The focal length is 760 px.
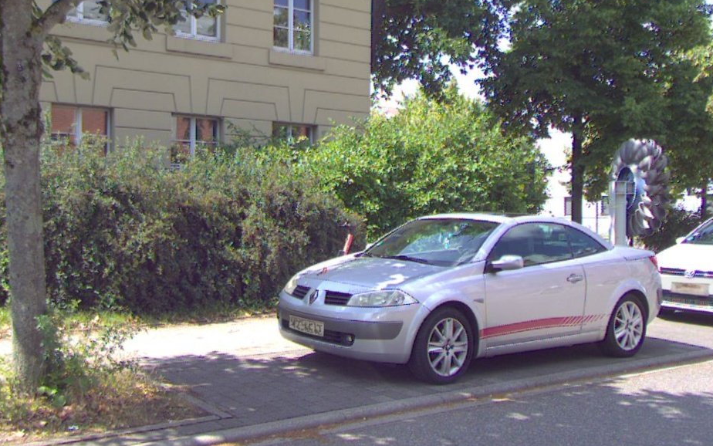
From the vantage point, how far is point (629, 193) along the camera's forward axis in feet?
68.9

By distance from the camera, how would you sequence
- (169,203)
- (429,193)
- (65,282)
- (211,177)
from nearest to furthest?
(65,282) < (169,203) < (211,177) < (429,193)

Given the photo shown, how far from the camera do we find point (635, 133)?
2341 centimetres

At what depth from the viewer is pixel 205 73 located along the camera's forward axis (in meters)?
16.0

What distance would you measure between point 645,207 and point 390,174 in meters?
10.2

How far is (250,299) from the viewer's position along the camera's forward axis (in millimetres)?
10127

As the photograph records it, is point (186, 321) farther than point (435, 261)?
Yes

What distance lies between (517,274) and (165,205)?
4.69m

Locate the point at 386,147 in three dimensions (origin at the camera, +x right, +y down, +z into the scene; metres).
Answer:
(0.47, -1.23, 13.17)

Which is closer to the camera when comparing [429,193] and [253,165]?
[253,165]

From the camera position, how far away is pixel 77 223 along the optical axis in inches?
355

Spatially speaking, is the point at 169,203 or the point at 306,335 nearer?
the point at 306,335

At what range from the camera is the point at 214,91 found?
16149mm

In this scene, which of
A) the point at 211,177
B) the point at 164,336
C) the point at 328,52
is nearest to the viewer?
the point at 164,336

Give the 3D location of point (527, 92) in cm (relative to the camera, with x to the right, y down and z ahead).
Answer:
(617, -469, 2973)

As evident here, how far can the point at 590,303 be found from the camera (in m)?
7.83

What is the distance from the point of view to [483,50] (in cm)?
2346

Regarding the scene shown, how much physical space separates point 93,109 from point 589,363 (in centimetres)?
1293

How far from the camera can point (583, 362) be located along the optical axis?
7.54m

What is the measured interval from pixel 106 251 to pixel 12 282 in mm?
4018

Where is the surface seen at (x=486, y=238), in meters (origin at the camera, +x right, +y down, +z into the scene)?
(1.14, 0.14, 7.18)

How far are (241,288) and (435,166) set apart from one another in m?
4.36

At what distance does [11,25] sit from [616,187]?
18858 mm
